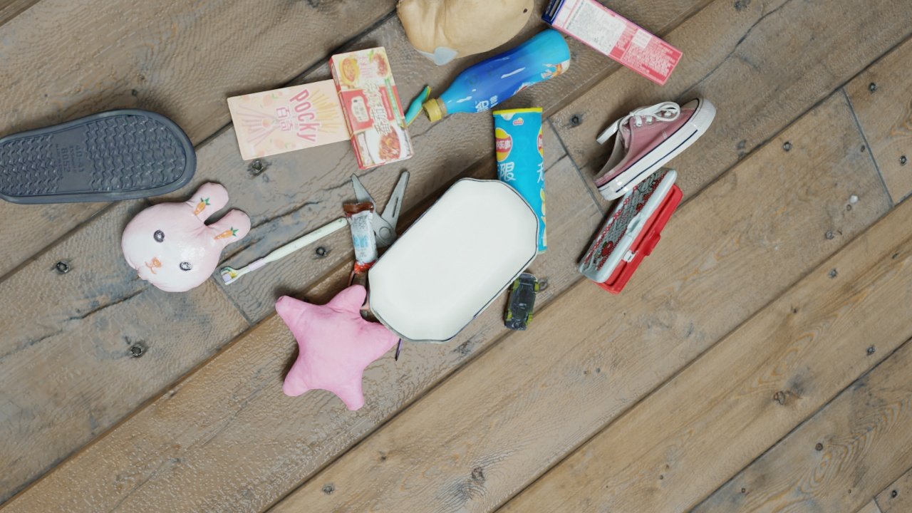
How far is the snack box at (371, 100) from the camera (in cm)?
88.0
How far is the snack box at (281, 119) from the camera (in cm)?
89.0
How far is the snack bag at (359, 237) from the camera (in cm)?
92.9
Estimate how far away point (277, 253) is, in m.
0.915
